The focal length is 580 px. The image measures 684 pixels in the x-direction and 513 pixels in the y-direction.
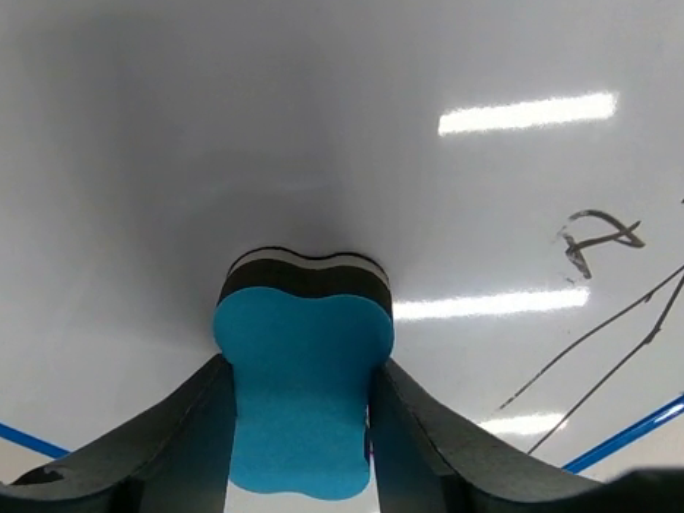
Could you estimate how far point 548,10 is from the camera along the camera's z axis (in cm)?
10.9

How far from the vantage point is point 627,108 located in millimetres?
120

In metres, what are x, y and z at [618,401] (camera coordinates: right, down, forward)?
(0.081, 0.043, 0.170)

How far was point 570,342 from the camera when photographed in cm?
15.6

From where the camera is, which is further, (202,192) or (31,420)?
(31,420)

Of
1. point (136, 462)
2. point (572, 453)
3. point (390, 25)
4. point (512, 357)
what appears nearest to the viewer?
point (136, 462)

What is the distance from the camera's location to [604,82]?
0.117 meters

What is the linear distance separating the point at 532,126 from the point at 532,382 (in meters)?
0.078

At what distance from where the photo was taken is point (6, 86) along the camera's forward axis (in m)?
0.115

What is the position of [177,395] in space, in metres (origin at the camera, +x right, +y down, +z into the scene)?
(-0.032, 0.027, 0.108)

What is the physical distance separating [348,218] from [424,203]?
0.057 feet

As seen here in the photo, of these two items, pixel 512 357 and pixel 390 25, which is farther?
pixel 512 357

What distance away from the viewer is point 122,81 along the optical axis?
115mm

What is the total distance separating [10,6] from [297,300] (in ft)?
0.259

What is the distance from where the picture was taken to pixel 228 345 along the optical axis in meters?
0.129

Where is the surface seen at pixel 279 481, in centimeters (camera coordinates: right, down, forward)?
(-1.7, 6.1, 15.1)

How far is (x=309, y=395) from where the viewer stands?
136mm

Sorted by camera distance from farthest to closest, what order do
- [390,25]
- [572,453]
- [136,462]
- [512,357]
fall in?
[572,453] → [512,357] → [390,25] → [136,462]

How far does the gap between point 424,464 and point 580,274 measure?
85mm

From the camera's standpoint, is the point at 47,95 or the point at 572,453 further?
the point at 572,453

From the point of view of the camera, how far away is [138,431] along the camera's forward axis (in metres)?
0.088

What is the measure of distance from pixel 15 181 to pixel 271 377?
7.4 cm
